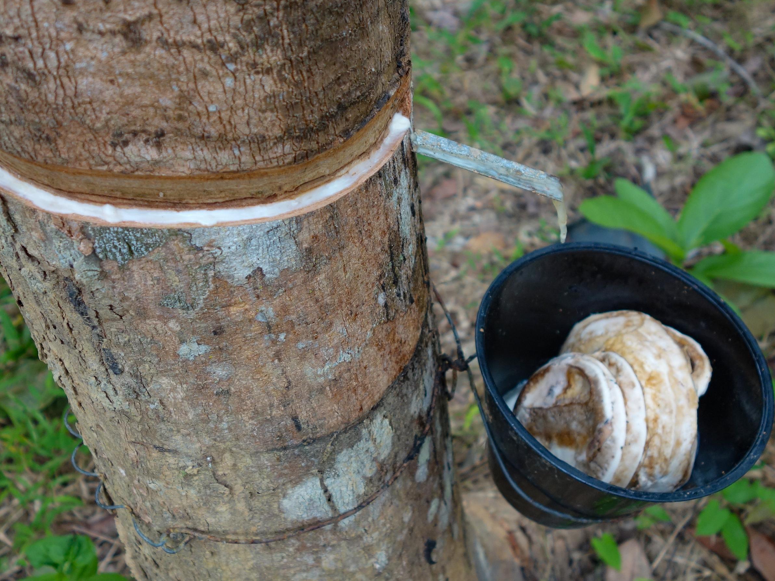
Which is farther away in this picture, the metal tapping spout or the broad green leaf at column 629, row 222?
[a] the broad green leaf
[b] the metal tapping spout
a
